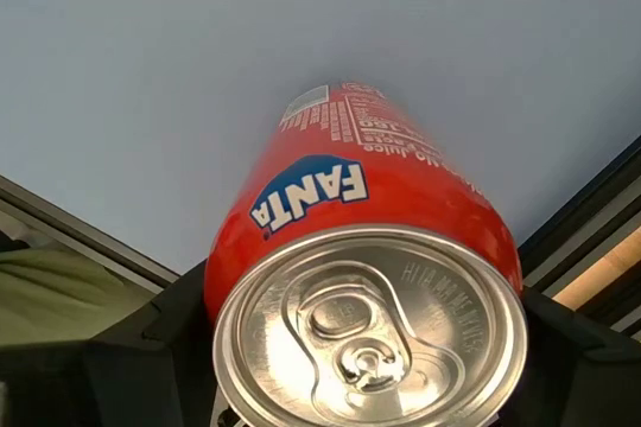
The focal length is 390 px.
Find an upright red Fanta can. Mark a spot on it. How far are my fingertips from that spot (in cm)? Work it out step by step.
Where the fingertips would meet: pixel (353, 280), depth ≈ 10.9 cm
Upright red Fanta can: pixel (363, 285), depth ≈ 6.5 cm
Forward = object depth − fingertip depth = 6.5 − 10.9 = -4.4 cm
Right of the fingertips ≈ -0.2 cm
Down from the fingertips ≈ -0.7 cm
Distance = √(forward² + right² + down²) = √((-4.4)² + (-0.2)² + (-0.7)²) = 4.5 cm
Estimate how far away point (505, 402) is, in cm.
7.4
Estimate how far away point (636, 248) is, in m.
0.182
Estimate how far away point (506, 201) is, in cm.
18.3
